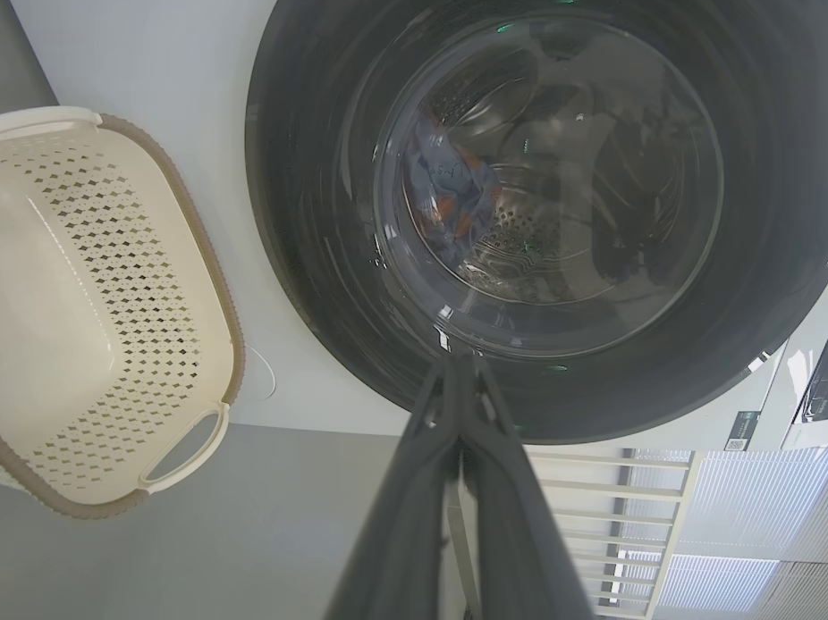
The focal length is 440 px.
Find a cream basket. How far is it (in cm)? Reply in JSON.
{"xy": [72, 348], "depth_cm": 41.9}
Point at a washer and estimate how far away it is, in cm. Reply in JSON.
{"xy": [243, 67], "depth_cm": 34.1}
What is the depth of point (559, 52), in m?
0.32
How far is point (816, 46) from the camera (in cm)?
25.5
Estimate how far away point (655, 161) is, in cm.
35.1
